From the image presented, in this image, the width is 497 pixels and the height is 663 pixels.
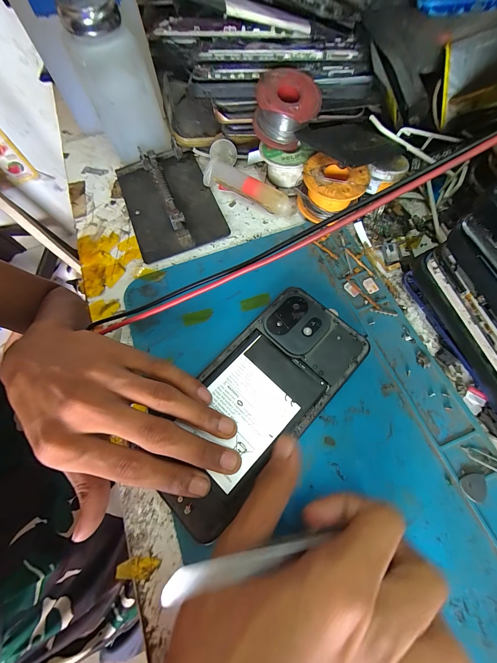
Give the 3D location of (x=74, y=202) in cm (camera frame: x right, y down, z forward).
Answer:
(-16.8, -12.5, 24.5)

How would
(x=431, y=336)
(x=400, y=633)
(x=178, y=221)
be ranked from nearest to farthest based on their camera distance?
(x=400, y=633)
(x=431, y=336)
(x=178, y=221)

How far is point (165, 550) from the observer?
146 mm

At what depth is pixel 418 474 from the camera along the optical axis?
0.156 m

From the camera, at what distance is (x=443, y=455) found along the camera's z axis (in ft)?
0.520

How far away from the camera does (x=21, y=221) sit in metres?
0.880

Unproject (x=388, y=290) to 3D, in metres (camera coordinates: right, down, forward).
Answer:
(0.111, -0.033, 0.201)

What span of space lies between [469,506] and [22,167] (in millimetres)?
1666

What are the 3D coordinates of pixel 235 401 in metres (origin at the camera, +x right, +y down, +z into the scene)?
(-0.008, 0.046, 0.166)

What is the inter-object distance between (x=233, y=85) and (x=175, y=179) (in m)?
0.092

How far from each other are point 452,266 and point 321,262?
0.284 ft

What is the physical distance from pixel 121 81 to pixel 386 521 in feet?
1.131

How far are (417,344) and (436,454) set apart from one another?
73 mm

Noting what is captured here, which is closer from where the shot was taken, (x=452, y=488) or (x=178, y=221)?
(x=452, y=488)

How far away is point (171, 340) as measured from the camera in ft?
0.623

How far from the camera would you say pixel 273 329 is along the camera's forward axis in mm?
182

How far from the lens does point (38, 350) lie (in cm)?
17.0

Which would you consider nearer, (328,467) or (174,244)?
(328,467)

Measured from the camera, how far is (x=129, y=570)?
143mm

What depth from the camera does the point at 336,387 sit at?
0.168m

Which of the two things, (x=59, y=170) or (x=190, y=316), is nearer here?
(x=190, y=316)

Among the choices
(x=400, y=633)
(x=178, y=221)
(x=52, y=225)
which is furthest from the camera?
(x=52, y=225)

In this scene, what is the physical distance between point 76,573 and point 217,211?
393mm
